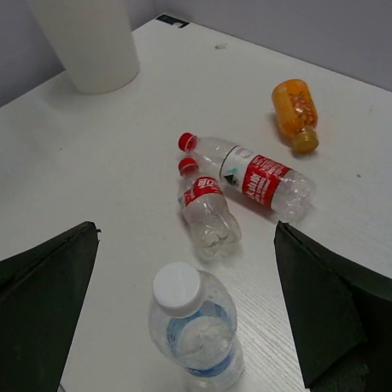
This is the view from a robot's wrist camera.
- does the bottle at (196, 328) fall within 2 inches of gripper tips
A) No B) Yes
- A
